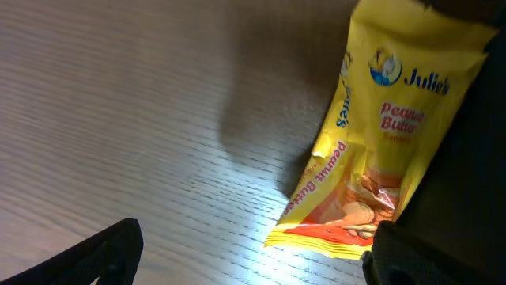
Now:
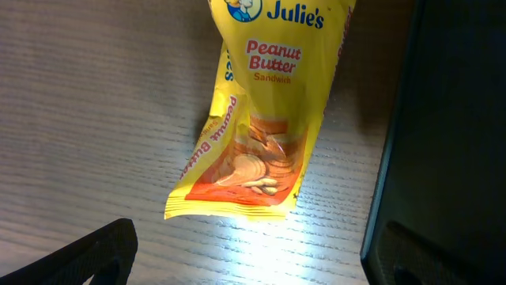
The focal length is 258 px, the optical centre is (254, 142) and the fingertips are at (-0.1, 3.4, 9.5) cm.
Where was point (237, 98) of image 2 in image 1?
[347, 145]
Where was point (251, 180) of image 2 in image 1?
[354, 224]
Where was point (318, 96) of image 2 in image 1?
[426, 154]
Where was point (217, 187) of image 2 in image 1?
[319, 226]
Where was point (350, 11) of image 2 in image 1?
[472, 81]
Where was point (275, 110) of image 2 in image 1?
[395, 167]
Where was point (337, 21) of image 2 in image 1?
[460, 90]
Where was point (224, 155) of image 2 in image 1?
[331, 198]
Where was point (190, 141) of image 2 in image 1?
[282, 173]
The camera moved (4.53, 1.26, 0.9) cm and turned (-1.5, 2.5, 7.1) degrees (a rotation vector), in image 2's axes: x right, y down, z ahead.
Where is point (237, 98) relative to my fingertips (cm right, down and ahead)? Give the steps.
Match in image 1: (347, 145)
Lens distortion: small
Corrected for the turn = (347, 145) rotated by (1.5, -2.5, -7.1) degrees = (334, 128)
Parallax in x = 334 - 237 = 97 px
Pixels from centre = 334 - 254 = 80 px
Depth = (focal length * move right - pixels from centre * move ahead) / parallax = (258 * 4.53 - 80 * 0.9) / 97 = (1168.74 - 72) / 97 = 1096.74 / 97 = 11.3 cm
Right of the camera = (x - centre x) * depth / focal length = (237 - 254) * 11.3 / 258 = -0.7 cm
Down from the camera = (y - centre y) * depth / focal length = (98 - 142) * 11.3 / 258 = -1.9 cm
Offset = (right, down, depth) - fingertips = (-0.7, -1.9, 11.3) - (-0.1, 3.4, 9.5) = (-0.6, -5.3, 1.8) cm
Would closing now pinch that exact spot? no
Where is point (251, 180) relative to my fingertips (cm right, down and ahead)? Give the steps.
Match in image 1: (354, 224)
Lens distortion: small
Corrected for the turn = (354, 224) rotated by (1.5, -2.5, -7.1) degrees = (349, 203)
Parallax in x = 349 - 251 = 98 px
Pixels from centre = 349 - 254 = 95 px
Depth = (focal length * move right - pixels from centre * move ahead) / parallax = (258 * 4.53 - 95 * 0.9) / 98 = (1168.74 - 85.5) / 98 = 1083.24 / 98 = 11.1 cm
Right of the camera = (x - centre x) * depth / focal length = (251 - 254) * 11.1 / 258 = -0.1 cm
Down from the camera = (y - centre y) * depth / focal length = (180 - 142) * 11.1 / 258 = 1.6 cm
Offset = (right, down, depth) - fingertips = (-0.1, 1.6, 11.1) - (-0.1, 3.4, 9.5) = (0.0, -1.8, 1.6) cm
Would closing now pinch that exact spot? no
